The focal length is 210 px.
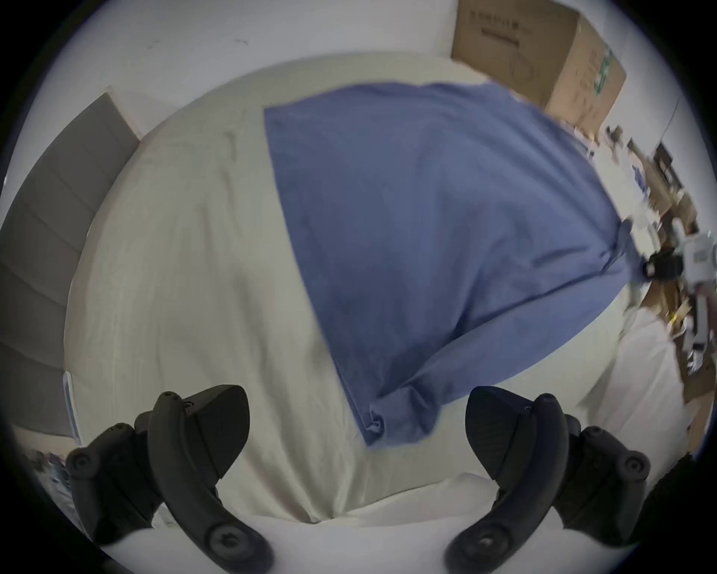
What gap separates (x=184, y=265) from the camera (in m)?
0.163

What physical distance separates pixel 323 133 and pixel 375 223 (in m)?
0.156

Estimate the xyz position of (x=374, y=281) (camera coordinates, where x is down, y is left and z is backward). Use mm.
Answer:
(-5, -12, -163)

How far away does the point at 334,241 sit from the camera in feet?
0.559

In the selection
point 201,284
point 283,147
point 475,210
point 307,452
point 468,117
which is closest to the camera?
point 307,452

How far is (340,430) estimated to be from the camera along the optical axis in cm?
12.6

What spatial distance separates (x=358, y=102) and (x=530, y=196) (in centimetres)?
28.4

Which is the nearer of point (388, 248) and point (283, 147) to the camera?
point (388, 248)

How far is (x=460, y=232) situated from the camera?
0.572 feet

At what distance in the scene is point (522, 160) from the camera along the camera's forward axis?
8.26 inches

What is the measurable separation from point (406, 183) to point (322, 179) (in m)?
0.082

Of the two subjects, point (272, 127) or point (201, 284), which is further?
point (272, 127)

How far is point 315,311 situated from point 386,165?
0.529 feet

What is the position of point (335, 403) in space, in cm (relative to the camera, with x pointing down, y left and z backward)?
(8.0, 1.6, -13.3)

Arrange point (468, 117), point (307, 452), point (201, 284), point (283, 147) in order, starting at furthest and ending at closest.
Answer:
point (468, 117), point (283, 147), point (201, 284), point (307, 452)

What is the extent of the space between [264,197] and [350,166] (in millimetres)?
92

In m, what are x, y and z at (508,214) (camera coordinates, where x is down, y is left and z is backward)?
(-0.077, -0.157, -0.178)

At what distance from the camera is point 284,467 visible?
0.109m

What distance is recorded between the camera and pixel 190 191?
0.659ft

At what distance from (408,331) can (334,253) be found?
0.277 feet

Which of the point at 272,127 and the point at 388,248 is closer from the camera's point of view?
the point at 388,248

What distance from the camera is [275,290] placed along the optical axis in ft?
0.504

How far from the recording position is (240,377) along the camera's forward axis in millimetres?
131
